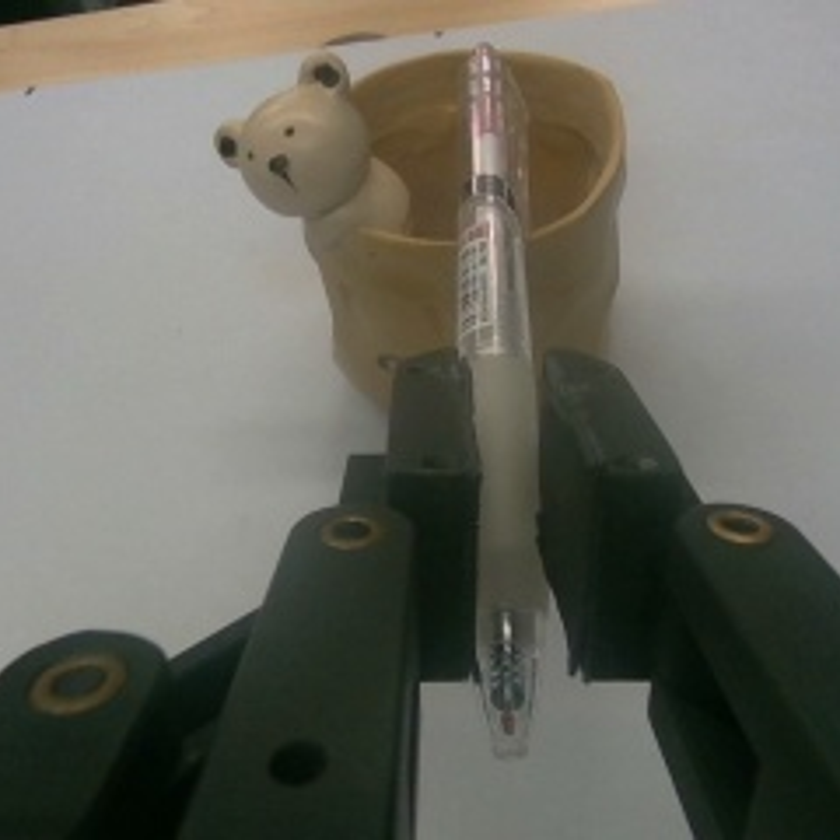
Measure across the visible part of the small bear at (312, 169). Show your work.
Real size ≈ 3.0 cm
Opposite edges: (274, 95), (344, 232)
Size in the image = √((344 − 274)² + (232 − 95)²) = 154 px
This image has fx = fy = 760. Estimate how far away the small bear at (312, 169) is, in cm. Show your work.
Distance from the camera = focal length × real size / size in the image = 760 × 3.0 / 154 = 14.8 cm
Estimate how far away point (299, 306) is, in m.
0.264
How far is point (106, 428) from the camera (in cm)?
25.0
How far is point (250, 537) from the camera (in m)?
0.219
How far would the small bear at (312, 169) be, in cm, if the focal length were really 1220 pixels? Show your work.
Distance from the camera = focal length × real size / size in the image = 1220 × 3.0 / 154 = 23.8 cm
